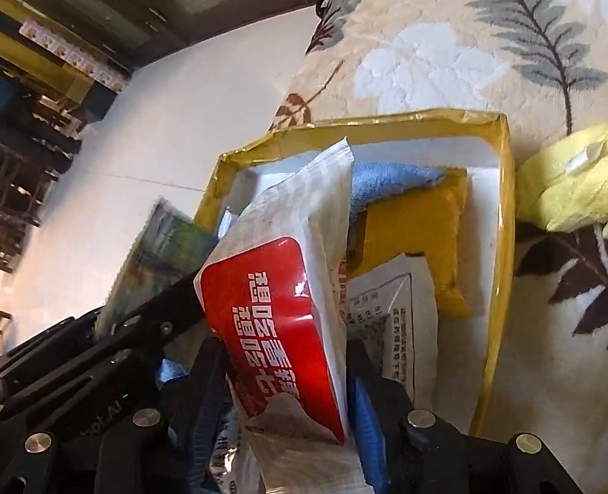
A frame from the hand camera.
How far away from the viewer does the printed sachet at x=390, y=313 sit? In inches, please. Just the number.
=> 5.2
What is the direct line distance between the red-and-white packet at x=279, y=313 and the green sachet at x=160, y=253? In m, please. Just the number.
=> 0.080
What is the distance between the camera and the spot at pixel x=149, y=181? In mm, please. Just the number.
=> 1301
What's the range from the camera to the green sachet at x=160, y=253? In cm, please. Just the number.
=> 15.5
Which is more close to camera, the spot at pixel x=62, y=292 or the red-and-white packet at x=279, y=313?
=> red-and-white packet at x=279, y=313
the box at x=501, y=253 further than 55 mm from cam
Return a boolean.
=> True
